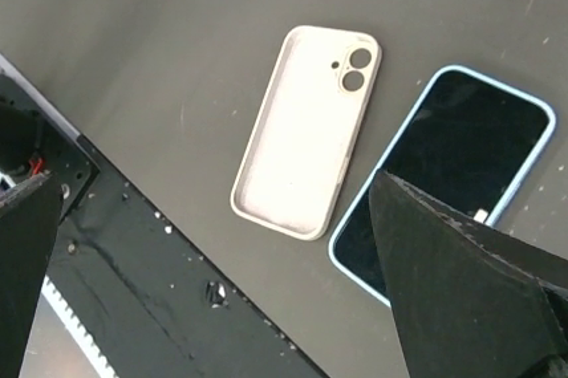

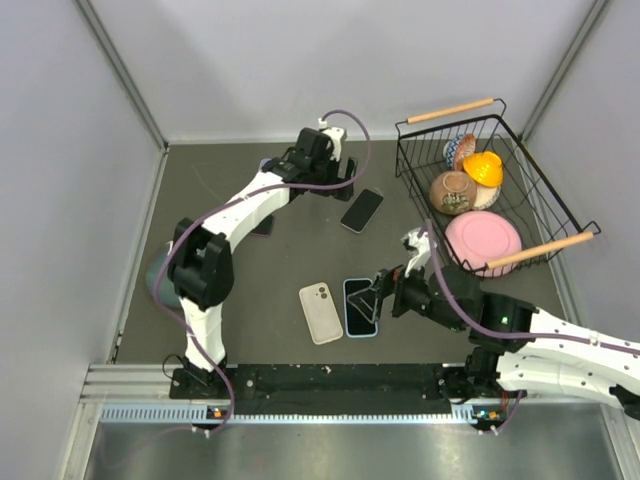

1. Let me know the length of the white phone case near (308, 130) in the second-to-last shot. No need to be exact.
155 mm
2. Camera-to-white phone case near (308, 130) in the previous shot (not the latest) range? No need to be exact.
381 mm
